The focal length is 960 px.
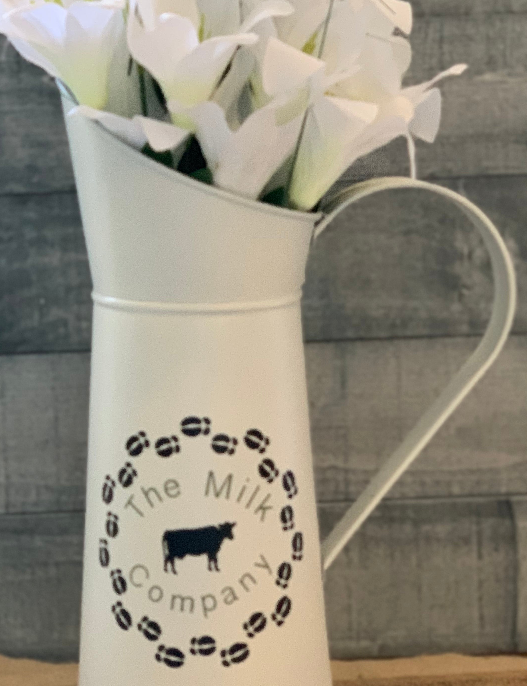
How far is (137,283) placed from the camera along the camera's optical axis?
0.60 m

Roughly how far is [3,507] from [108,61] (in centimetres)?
46

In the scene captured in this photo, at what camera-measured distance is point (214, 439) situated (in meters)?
0.61

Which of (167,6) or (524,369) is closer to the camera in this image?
(167,6)

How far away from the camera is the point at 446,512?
888 mm

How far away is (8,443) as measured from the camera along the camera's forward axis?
2.81 feet

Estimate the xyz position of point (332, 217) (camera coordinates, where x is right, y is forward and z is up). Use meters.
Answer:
(0.05, 0.64, 0.08)

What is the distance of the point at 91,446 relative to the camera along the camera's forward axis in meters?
0.65

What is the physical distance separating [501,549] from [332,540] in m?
0.27

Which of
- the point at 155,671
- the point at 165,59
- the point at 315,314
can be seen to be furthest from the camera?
the point at 315,314

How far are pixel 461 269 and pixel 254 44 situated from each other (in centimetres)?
38

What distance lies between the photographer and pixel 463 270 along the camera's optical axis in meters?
0.87

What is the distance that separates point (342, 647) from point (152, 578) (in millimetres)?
342

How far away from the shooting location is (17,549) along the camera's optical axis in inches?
34.1

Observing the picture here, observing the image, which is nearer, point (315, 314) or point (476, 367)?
point (476, 367)

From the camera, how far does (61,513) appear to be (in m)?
0.87

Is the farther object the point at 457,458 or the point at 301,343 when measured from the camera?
the point at 457,458

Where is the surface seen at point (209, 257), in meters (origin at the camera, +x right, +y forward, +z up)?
(-0.03, 0.59, 0.05)

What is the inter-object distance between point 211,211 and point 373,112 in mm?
112

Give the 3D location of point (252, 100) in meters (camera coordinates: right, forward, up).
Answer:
(-0.01, 0.57, 0.15)

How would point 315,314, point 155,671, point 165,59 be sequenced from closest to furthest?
1. point 165,59
2. point 155,671
3. point 315,314

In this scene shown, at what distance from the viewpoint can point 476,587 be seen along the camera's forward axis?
90 centimetres

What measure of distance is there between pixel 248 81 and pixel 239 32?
39 millimetres
